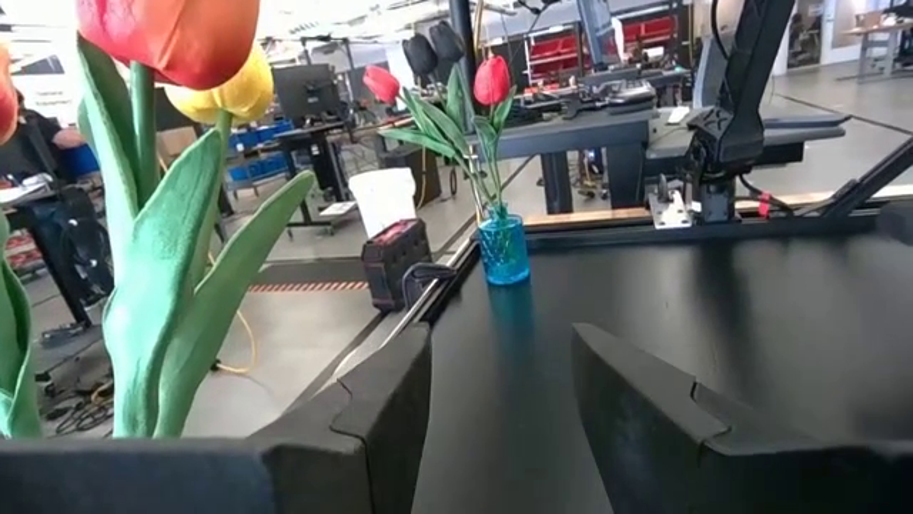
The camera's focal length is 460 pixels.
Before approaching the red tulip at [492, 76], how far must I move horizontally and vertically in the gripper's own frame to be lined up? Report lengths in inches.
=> 1 inch to the right / 3 inches up
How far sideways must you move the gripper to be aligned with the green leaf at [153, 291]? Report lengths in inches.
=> 4 inches to the left
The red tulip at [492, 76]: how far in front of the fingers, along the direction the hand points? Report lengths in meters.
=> 0.37 meters
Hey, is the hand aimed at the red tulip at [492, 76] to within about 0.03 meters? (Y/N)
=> N
